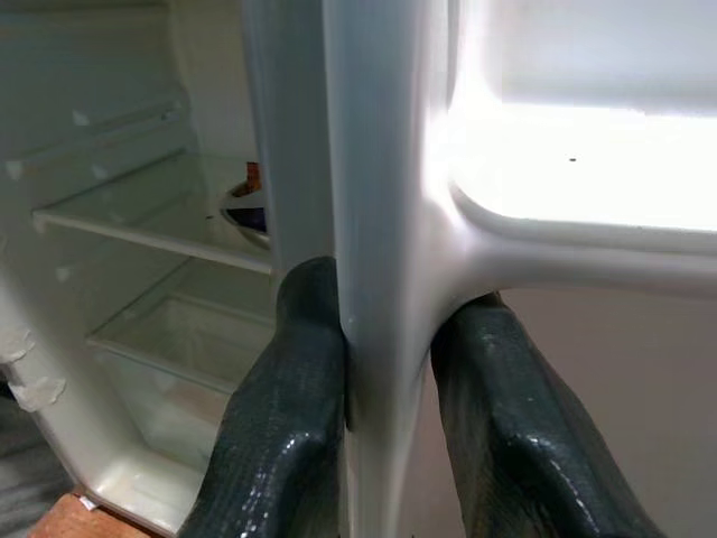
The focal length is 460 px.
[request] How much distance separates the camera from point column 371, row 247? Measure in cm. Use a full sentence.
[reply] From the lens, point column 371, row 247 is about 6.7 cm away.
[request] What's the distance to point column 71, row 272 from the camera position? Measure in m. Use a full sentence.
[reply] The z-distance from the camera to point column 71, row 272 is 0.529 m.
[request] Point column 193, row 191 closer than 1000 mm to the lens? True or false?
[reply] True
